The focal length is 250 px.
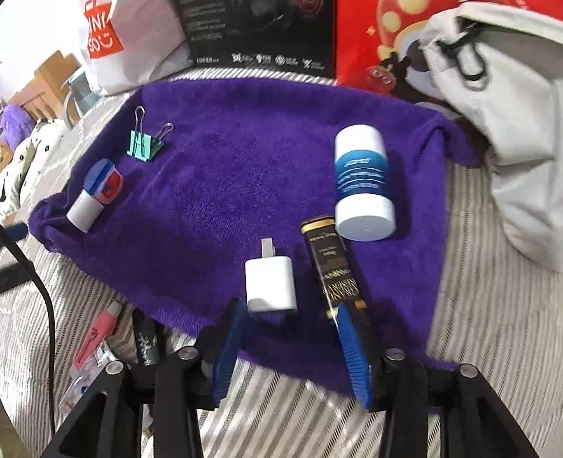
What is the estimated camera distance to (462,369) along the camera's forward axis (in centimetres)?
5.9

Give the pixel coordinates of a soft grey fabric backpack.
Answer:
(534, 125)

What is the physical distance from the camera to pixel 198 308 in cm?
15.3

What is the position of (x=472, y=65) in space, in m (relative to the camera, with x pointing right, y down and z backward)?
(0.116, -0.104, -0.098)

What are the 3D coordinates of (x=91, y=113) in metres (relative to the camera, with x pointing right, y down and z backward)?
(-0.352, -0.216, -0.331)

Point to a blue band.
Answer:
[363,185]

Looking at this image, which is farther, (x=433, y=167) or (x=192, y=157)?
(x=192, y=157)

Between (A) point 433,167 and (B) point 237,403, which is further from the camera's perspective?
(A) point 433,167

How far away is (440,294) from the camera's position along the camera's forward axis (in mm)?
142

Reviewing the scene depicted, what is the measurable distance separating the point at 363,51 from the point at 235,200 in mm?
190

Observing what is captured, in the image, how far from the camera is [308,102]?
204 millimetres

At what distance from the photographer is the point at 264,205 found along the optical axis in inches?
7.14

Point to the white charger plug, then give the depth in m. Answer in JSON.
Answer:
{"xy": [271, 280], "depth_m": 0.129}

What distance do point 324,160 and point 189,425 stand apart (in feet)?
0.620

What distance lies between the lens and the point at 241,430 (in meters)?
0.118

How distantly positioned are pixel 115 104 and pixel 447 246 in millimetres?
485

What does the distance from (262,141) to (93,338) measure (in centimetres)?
21.7

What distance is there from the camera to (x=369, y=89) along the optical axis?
0.745 feet

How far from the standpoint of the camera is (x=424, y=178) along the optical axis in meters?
0.157

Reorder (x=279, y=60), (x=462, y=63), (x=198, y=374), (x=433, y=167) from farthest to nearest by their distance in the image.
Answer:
(x=279, y=60) → (x=433, y=167) → (x=462, y=63) → (x=198, y=374)
